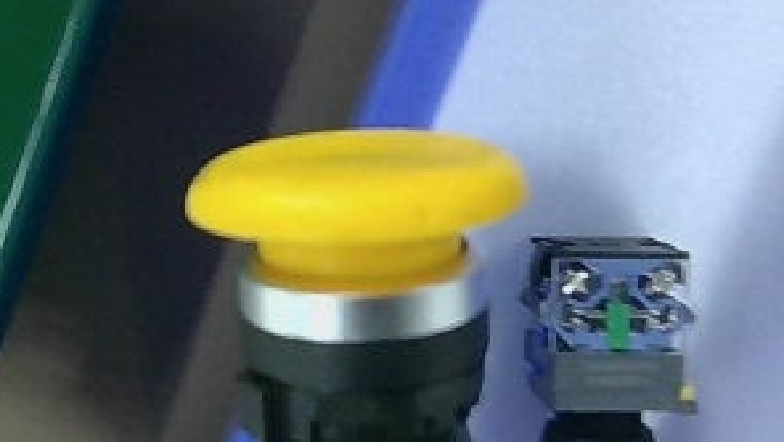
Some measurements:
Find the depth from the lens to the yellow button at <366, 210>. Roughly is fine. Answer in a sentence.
Along the camera's viewing axis, the yellow button at <366, 210> is 0.14m out.

